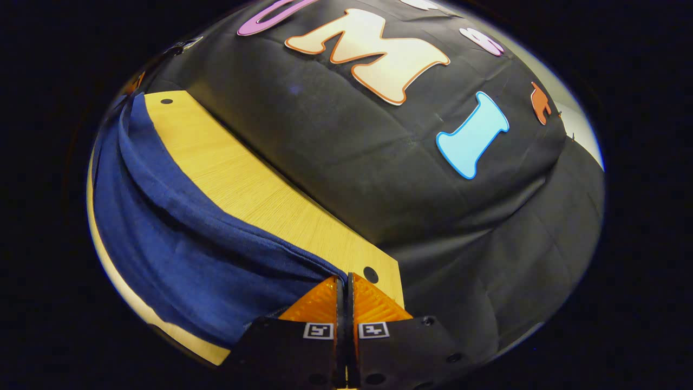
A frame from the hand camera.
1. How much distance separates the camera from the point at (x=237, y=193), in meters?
0.287 m from the camera.
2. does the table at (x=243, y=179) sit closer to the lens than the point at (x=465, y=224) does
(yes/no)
Yes
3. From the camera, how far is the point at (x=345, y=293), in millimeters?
I'd estimate 109 mm.
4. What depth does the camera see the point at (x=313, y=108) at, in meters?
It's roughly 0.308 m from the lens.
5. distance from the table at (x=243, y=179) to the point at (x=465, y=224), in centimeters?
~65.4 cm
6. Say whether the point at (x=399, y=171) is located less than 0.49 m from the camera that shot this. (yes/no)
Yes
